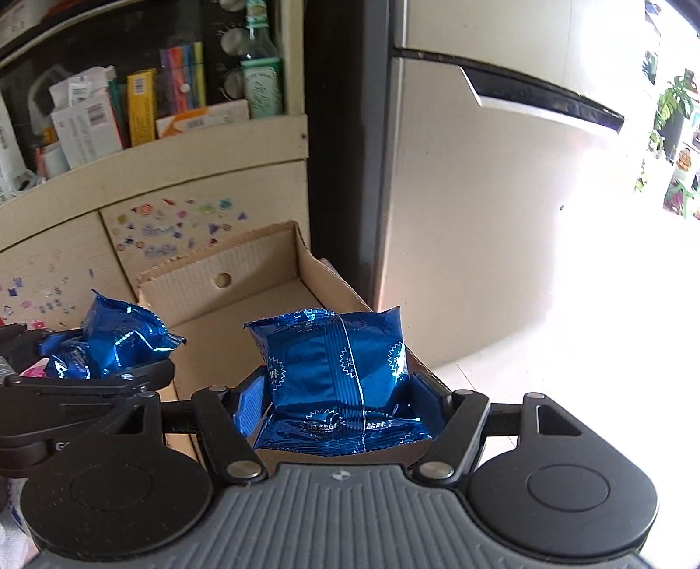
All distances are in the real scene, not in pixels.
**Question:** Between pixel <223, 231> and pixel <391, 135>, what's the distance? Tell me briefly.
**Answer:** Pixel <223, 231> and pixel <391, 135> are 23.5 cm apart.

**Question:** camera to pixel <278, 59> distance pls
Tell me briefly.
**Answer:** The camera sees pixel <278, 59> at a depth of 30.4 cm.

**Question:** How far away from the viewer does pixel <376, 234> sit? Tell me briefly.
**Answer:** In camera coordinates, pixel <376, 234> has a depth of 42.9 cm.

**Question:** is pixel <505, 349> closer than 50 cm to the camera
Write 1 for yes and 0 for no.
**Answer:** 0

**Question:** Pick the nearer of pixel <460, 120> and pixel <223, 231>. Use a full sentence.
**Answer:** In the depth comparison of pixel <460, 120> and pixel <223, 231>, the closer one is pixel <460, 120>.

**Question:** Where along the depth axis is pixel <160, 336>, counting from the camera? Tell me briefly.
**Answer:** Pixel <160, 336> has a depth from the camera of 16.6 cm.

**Question:** Measure the straight-line distance from pixel <160, 336> to pixel <278, 59>. Tell me briefly.
**Answer:** Pixel <160, 336> and pixel <278, 59> are 33.7 cm apart.

